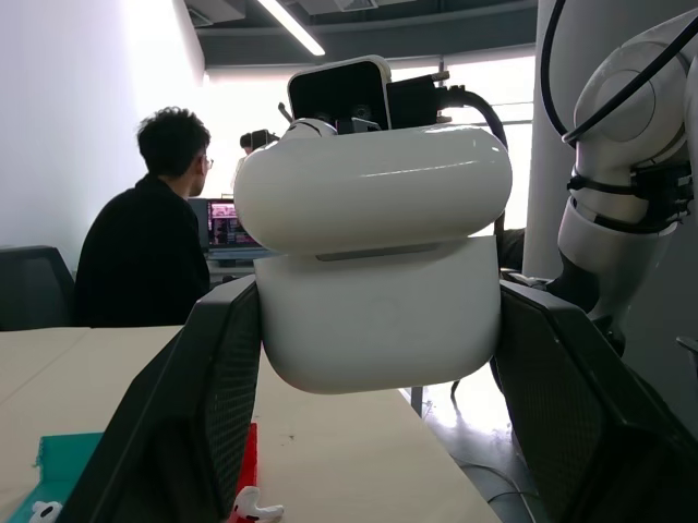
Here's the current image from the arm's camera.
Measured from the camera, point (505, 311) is 8.6 centimetres away.
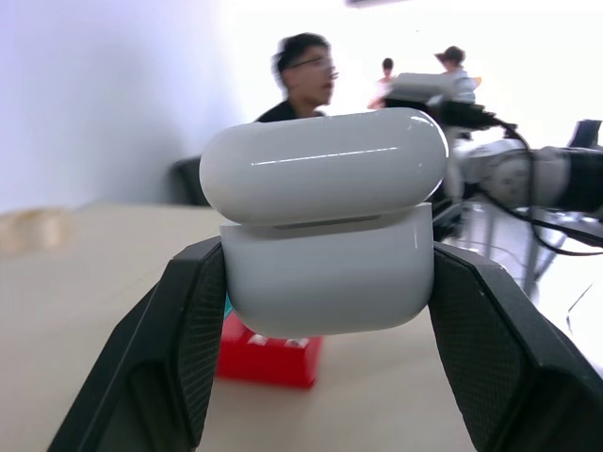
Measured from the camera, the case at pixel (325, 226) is 8.8 centimetres away.
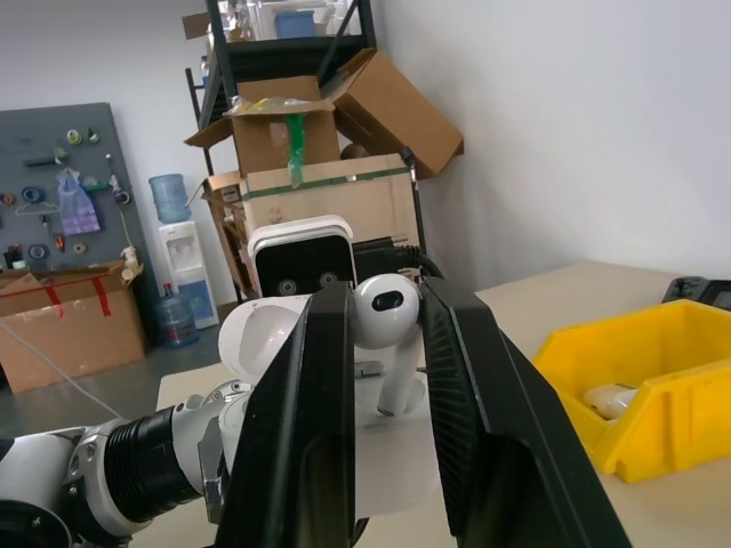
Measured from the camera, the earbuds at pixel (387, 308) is 9.5 centimetres away.
